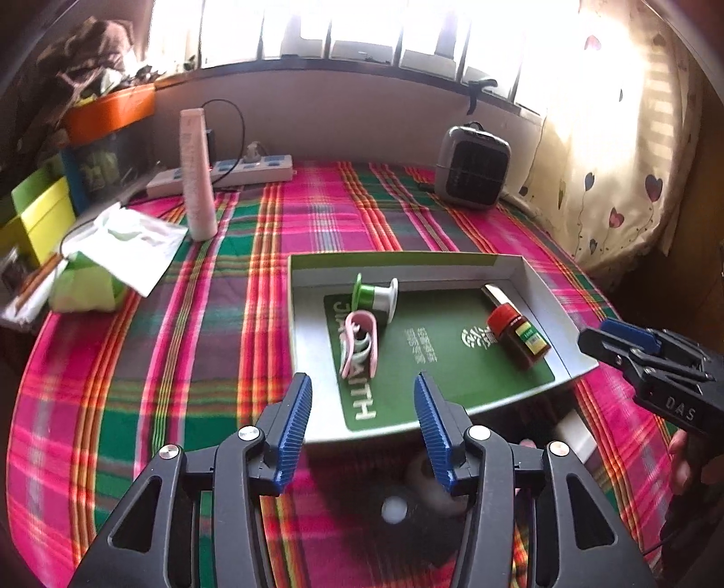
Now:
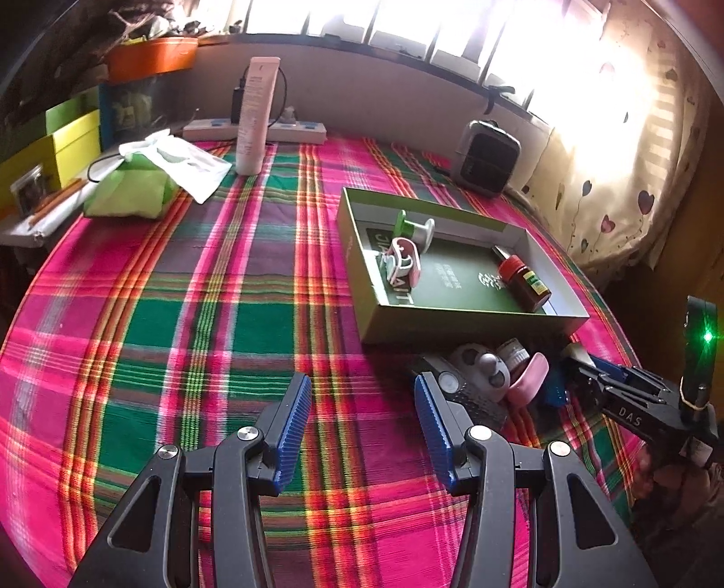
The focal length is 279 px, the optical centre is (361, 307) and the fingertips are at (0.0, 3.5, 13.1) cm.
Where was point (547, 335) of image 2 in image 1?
[544, 398]
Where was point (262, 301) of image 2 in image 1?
[207, 413]
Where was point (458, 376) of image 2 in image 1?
[408, 498]
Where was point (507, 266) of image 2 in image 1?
[497, 317]
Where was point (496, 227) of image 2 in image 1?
[485, 261]
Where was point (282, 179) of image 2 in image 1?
[236, 242]
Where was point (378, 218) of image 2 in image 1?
[340, 280]
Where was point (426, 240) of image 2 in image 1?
[389, 307]
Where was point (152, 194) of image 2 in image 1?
[103, 289]
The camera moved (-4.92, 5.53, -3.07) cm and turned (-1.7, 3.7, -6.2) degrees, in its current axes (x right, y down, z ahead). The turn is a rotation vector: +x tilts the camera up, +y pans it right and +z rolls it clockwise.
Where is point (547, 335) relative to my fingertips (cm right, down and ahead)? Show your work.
In image 1: (544, 398)
Lens distortion: too large to triangulate
Depth ≈ 21.8 cm
Right of the camera ≈ 17.4 cm
Down from the camera ≈ 2.6 cm
Offset = (right, down, depth) - fingertips = (17.4, 2.6, 21.8) - (0.0, 3.5, 13.1) = (17.4, -0.9, 8.7) cm
Between the fingers? no
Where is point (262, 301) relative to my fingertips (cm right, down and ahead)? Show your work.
In image 1: (207, 413)
Lens distortion: too large to triangulate
Depth ≈ 17.4 cm
Right of the camera ≈ -6.4 cm
Down from the camera ≈ -0.4 cm
Offset = (right, down, depth) - fingertips = (-6.4, -0.4, 17.4) - (0.0, 3.5, 13.1) = (-6.4, -3.9, 4.3) cm
Between the fingers? no
